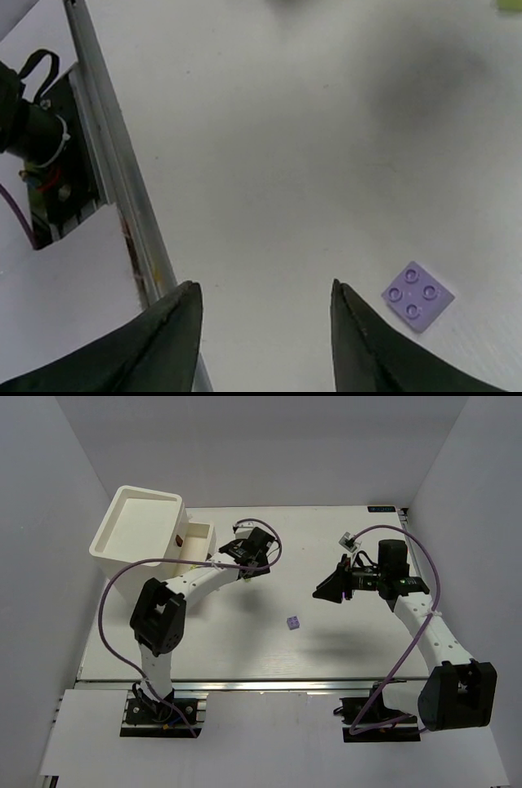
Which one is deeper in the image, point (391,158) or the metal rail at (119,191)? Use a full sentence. Of the two, the metal rail at (119,191) and point (391,158), the farther is the metal rail at (119,191).
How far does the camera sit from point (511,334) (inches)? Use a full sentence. Looking through the camera, point (511,334) is about 11.4 inches away.
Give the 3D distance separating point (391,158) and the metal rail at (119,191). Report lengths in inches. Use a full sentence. The 3D distance between point (391,158) and the metal rail at (119,191) comes to 11.7 inches.
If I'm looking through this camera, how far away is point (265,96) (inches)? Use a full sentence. The range from the camera to point (265,96) is 18.6 inches.
